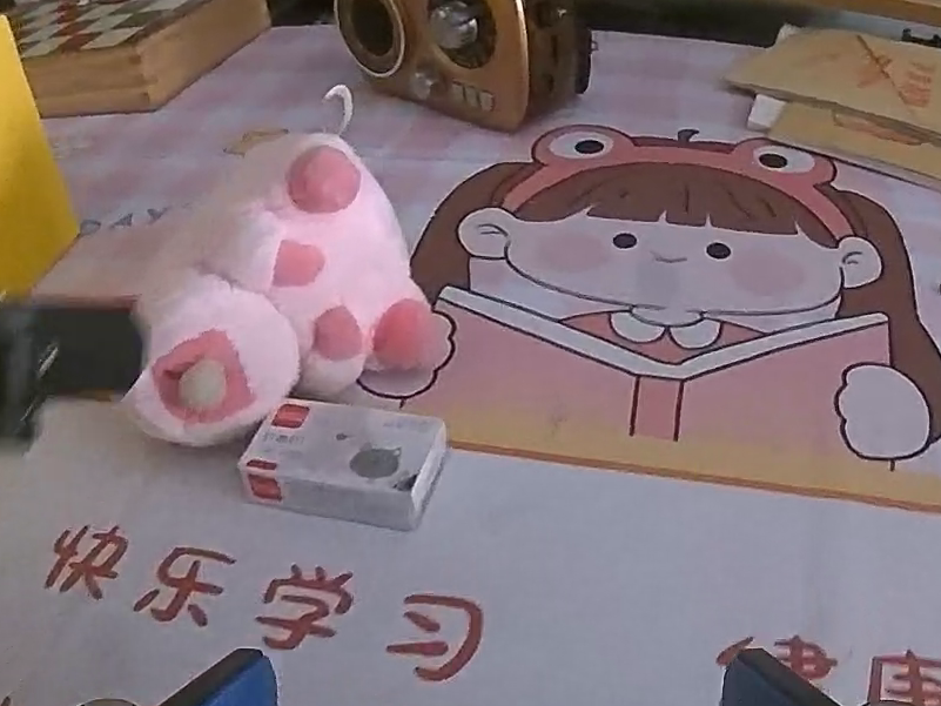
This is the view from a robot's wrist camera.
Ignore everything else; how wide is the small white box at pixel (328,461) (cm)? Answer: 3.3 cm
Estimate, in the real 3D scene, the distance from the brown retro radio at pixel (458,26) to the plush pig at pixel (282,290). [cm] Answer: 19.6 cm
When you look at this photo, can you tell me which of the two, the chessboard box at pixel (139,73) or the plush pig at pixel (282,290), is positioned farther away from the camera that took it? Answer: the chessboard box
